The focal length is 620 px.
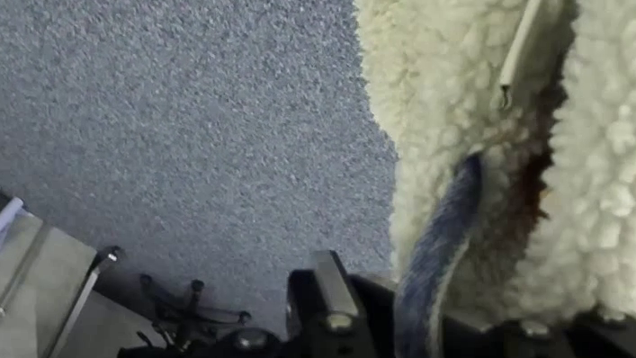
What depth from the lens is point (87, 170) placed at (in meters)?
2.59

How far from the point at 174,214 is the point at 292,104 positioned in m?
0.99

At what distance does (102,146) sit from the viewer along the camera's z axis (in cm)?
243.8

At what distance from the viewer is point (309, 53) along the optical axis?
6.009 feet

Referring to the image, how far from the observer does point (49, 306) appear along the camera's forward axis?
9.935 feet

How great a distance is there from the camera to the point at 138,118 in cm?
223.5

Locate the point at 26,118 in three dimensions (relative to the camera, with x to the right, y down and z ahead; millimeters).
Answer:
(-1193, -254, 2397)

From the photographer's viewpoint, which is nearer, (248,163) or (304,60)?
(304,60)

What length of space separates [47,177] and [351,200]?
4.720ft

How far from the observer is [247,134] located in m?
2.17

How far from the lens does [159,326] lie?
3444 millimetres

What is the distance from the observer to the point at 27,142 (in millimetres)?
2537

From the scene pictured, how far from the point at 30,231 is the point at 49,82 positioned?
1206 millimetres

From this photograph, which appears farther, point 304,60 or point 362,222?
point 362,222

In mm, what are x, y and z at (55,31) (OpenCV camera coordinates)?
(-872, -495, 1974)

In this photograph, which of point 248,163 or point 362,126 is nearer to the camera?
point 362,126

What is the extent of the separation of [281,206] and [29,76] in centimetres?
108.5
